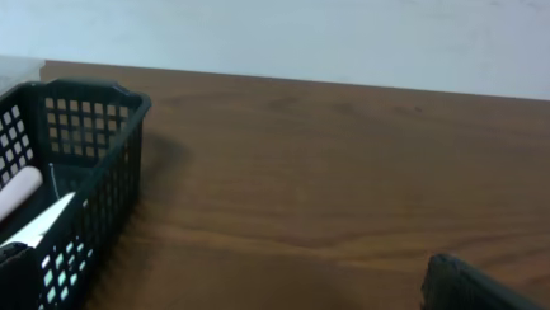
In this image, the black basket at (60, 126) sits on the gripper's left.
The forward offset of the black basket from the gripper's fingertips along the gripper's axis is eleven inches.
